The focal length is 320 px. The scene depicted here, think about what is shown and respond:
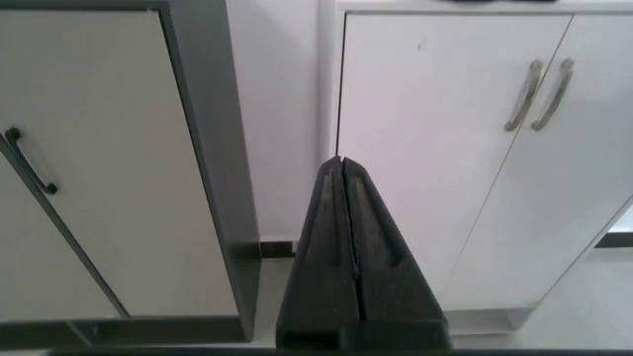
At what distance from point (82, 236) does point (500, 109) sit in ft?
1.99

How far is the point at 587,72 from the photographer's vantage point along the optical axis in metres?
0.34

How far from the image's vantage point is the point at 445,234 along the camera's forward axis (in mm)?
508

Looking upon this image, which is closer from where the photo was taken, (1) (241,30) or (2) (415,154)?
(2) (415,154)

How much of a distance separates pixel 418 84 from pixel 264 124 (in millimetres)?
375

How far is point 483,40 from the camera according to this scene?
32.0 centimetres

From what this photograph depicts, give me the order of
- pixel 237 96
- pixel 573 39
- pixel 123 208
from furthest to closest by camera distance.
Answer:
pixel 237 96
pixel 123 208
pixel 573 39

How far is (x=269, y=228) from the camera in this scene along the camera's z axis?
0.86 meters

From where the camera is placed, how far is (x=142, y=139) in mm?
392

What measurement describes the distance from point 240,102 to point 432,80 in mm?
393

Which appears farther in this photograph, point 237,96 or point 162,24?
point 237,96

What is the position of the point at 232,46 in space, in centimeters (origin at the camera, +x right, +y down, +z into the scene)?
(-14.6, -23.9, 56.8)

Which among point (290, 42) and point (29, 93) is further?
point (290, 42)

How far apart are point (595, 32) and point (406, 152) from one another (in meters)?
0.22

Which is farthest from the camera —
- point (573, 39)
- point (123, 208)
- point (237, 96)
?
point (237, 96)

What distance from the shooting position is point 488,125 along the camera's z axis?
0.38 m

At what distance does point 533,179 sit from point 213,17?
49.9 centimetres

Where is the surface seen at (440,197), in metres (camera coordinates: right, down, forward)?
(0.176, 0.021, 0.454)

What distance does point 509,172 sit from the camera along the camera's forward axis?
0.42m

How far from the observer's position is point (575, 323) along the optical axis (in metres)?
0.80

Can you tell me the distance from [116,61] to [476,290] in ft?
2.19

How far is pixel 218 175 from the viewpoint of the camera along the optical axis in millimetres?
476

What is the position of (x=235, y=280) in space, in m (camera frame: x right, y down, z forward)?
(-0.142, 0.174, 0.573)
